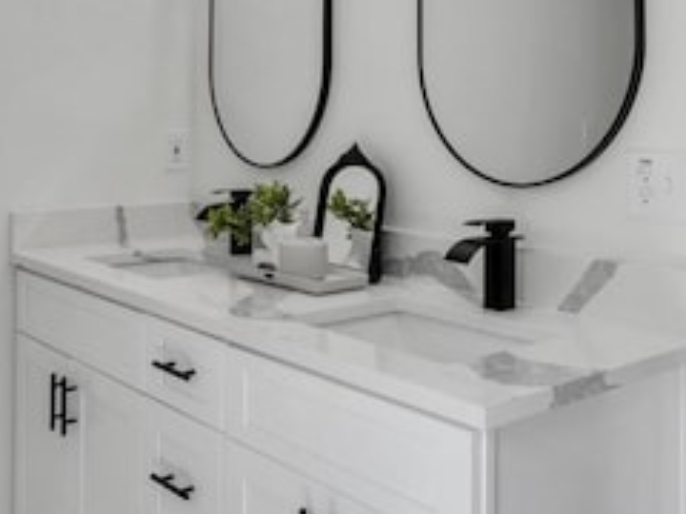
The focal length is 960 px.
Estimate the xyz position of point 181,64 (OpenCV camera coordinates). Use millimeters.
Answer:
(-479, -576, 2798)

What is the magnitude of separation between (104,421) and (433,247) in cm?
81

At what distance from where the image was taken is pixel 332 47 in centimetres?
234

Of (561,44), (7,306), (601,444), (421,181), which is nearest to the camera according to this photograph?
(601,444)

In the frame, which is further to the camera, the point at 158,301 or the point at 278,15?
the point at 278,15

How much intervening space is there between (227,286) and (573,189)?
2.49 ft

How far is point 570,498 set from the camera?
1423 millimetres

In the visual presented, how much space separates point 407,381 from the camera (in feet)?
4.43

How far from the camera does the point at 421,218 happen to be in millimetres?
2121

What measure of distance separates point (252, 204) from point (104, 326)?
444mm

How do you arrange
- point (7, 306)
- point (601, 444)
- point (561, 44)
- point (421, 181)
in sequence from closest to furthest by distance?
point (601, 444), point (561, 44), point (421, 181), point (7, 306)

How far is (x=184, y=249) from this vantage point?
8.72ft

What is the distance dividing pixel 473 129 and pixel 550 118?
0.20 meters

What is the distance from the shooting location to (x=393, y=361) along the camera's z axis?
1.45 meters

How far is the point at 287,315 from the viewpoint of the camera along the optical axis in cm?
178

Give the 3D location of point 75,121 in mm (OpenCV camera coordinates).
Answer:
(-734, -378, 2613)

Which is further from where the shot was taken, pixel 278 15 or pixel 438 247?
pixel 278 15

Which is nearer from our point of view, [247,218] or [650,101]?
[650,101]

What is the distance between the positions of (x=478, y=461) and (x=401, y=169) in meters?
1.01

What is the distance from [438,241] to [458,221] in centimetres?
6

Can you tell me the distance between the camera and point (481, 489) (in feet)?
4.19

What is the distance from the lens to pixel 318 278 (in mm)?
2063

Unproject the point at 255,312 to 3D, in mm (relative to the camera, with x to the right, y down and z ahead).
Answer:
(-160, 97, 1796)
